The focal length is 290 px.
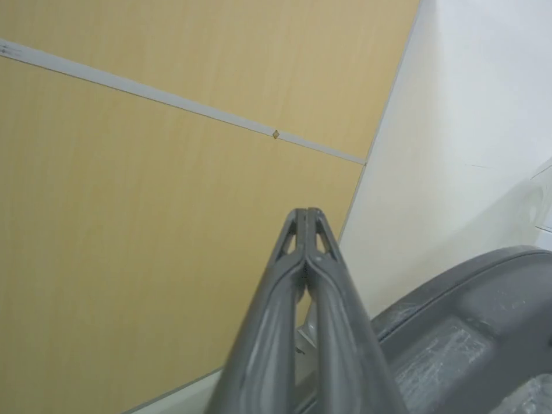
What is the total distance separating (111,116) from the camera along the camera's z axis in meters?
0.45

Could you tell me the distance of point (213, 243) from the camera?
2.234 feet

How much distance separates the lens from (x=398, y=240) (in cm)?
97.4

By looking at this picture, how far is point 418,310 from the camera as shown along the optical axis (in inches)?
5.61

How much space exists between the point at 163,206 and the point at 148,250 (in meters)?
0.09

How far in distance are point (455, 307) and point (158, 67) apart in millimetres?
509

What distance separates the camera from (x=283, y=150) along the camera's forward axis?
28.32 inches

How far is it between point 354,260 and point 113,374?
0.79 meters

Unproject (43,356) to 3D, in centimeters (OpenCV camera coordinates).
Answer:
(-39.4, 25.5, 51.7)

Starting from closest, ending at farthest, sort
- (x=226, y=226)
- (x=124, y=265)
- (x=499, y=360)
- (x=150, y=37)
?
(x=499, y=360), (x=150, y=37), (x=124, y=265), (x=226, y=226)

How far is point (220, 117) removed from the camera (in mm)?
569

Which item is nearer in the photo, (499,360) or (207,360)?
(499,360)

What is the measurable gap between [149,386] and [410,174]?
965 millimetres

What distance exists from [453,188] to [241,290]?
725 millimetres

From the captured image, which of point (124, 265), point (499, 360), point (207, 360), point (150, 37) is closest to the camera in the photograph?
point (499, 360)

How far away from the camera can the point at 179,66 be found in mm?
484

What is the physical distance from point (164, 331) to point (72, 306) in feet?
0.71

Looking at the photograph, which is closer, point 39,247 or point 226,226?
point 39,247

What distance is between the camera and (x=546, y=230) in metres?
0.34

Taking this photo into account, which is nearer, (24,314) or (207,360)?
(24,314)

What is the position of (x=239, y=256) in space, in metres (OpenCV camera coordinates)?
(-0.093, 0.128, 0.754)

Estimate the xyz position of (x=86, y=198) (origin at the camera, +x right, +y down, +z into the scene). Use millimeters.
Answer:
(-294, -13, 474)

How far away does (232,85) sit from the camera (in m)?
0.56
